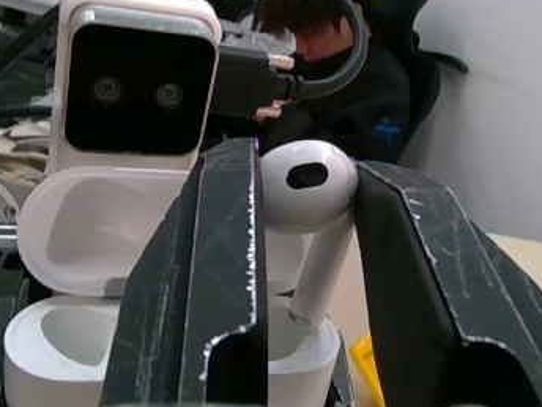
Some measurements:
Prompt: For this image, determine the depth of the spot at (347, 201).
Response: roughly 9.9 centimeters

Prompt: Tell me the distance from the camera to the spot at (95, 406).
Response: roughly 10.5 centimeters

Prompt: Compute the depth of the spot at (188, 205) in camera coordinates.
Response: roughly 7.6 centimeters

Prompt: What distance separates the spot at (202, 5) from the camera?
Response: roughly 17.2 centimeters

Prompt: how far away is the spot at (252, 177) from the camera in this shot
Response: roughly 8.4 centimeters

